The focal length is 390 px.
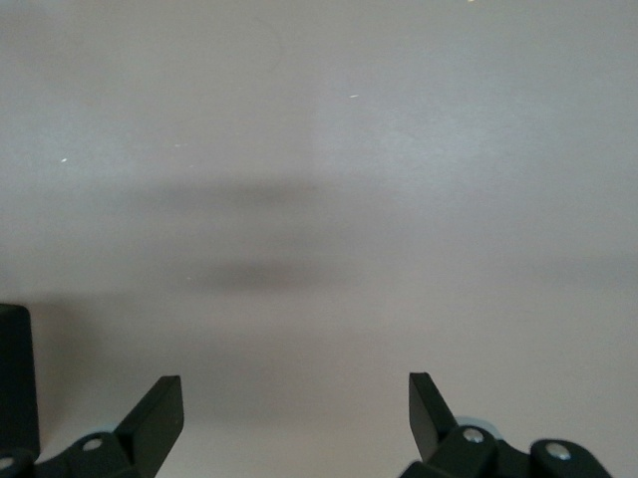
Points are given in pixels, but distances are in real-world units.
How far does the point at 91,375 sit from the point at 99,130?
314 mm

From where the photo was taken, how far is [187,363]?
1.597ft

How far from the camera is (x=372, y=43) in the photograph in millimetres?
402

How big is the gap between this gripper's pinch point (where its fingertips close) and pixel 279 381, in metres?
0.34

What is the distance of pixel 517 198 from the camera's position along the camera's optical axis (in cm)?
41.9

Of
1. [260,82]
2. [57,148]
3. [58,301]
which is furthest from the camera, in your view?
[58,301]

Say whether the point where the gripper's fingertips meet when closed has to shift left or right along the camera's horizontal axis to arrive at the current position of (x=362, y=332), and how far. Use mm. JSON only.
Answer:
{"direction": "right", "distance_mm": 59}

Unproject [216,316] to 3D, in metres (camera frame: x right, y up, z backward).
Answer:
(-0.128, -0.093, -0.472)

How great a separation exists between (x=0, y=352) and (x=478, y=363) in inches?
22.26

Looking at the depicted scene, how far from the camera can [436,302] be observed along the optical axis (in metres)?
0.45

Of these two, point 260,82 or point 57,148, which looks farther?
point 57,148

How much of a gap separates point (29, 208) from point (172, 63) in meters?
0.25

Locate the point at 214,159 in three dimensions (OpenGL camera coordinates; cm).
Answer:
(-12.1, 9.2, -43.7)

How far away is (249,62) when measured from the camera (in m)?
0.41

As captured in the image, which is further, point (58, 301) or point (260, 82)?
point (58, 301)

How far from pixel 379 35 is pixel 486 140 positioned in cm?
15.9

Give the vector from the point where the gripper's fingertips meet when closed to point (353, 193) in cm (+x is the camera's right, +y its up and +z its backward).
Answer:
(4.6, 11.2, -26.8)

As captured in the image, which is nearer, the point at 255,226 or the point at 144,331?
the point at 255,226

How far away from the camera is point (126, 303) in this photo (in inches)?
18.84

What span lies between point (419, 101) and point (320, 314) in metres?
0.26

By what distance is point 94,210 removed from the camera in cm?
46.0

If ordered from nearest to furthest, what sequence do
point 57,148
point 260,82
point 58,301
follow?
1. point 260,82
2. point 57,148
3. point 58,301

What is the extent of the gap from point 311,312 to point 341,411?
0.14 metres

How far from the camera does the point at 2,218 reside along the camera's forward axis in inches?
18.54

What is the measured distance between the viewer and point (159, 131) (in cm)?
43.7

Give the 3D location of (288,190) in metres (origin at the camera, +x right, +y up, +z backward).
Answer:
(-0.037, 0.056, -0.437)

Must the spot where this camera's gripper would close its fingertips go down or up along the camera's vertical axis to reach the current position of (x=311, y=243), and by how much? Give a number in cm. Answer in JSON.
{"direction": "up", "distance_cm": 5.6}
